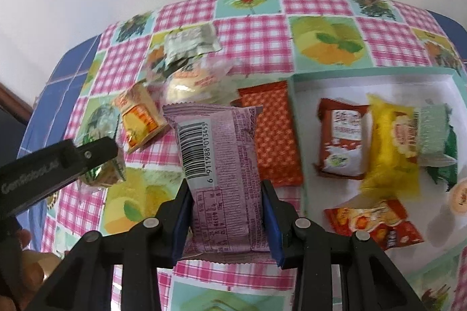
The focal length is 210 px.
(1) If someone pokes the right side of the red dotted packet at column 270, row 135 from the camera's perspective, does it slide closer or farther with respect to the brown packet at column 341, row 142?
Solution: farther
(2) If the wrist camera were aimed at the red dotted packet at column 270, row 135, which way should it pan to aim at the brown packet at column 341, row 142, right or left?
Solution: right
